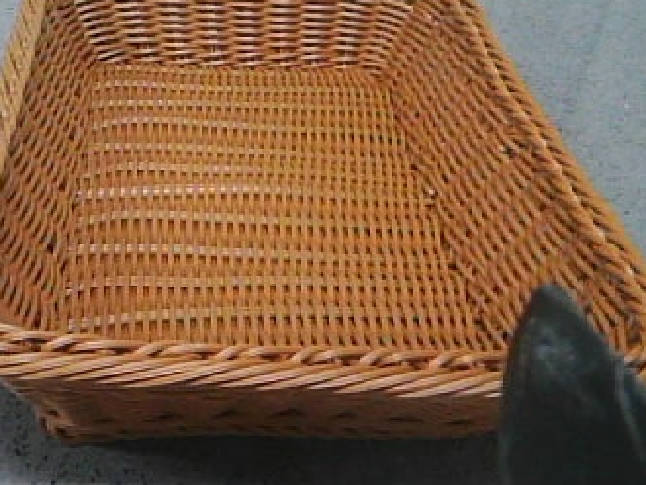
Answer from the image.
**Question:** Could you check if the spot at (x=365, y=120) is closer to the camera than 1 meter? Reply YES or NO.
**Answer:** YES

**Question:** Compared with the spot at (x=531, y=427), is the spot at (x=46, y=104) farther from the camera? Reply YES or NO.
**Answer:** YES

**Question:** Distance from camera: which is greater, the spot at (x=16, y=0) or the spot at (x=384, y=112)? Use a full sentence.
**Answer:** Of the spot at (x=16, y=0) and the spot at (x=384, y=112), the one farther from the camera is the spot at (x=16, y=0).

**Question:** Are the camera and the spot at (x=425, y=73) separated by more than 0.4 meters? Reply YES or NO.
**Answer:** YES

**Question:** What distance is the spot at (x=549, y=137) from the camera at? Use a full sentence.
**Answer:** The estimated depth of the spot at (x=549, y=137) from the camera is 0.422 meters.

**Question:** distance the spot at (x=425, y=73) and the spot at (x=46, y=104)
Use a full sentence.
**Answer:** As the crow flies, the spot at (x=425, y=73) to the spot at (x=46, y=104) is 0.206 meters.

